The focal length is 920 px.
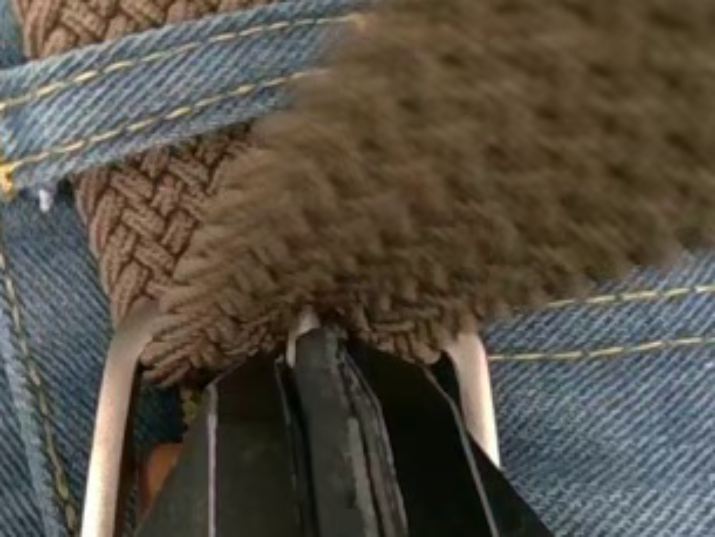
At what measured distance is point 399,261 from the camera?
0.080m

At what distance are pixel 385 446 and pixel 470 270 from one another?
0.069 feet

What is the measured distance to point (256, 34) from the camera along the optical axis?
0.104 metres

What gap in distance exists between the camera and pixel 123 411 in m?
0.087

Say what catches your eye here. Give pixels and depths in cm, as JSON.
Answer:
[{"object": "silver-grey metal buckle", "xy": [116, 470], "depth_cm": 8.4}]

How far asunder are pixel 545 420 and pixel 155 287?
4.6 cm

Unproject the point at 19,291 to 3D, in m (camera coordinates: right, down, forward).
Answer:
(-0.039, 0.003, 0.103)

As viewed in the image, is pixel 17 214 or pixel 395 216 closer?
pixel 395 216

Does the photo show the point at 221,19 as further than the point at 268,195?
Yes

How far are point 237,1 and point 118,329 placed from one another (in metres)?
0.040

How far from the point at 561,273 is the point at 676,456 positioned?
0.115ft

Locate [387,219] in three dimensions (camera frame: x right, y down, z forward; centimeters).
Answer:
(0.2, -0.4, 7.4)

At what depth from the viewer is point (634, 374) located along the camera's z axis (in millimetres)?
109

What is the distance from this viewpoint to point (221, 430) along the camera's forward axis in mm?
69

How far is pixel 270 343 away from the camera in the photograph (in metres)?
0.090

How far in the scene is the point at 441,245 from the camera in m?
0.077

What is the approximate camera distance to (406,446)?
6.8 centimetres
